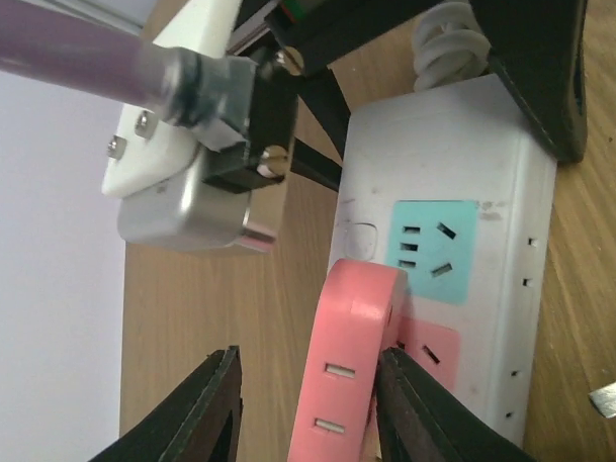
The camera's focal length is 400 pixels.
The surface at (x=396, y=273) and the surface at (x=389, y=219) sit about 5 centimeters from each other.
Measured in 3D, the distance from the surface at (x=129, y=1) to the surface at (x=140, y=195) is 68 centimeters.
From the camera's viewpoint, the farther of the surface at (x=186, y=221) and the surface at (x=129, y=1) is the surface at (x=129, y=1).
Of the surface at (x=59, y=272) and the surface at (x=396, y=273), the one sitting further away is the surface at (x=59, y=272).
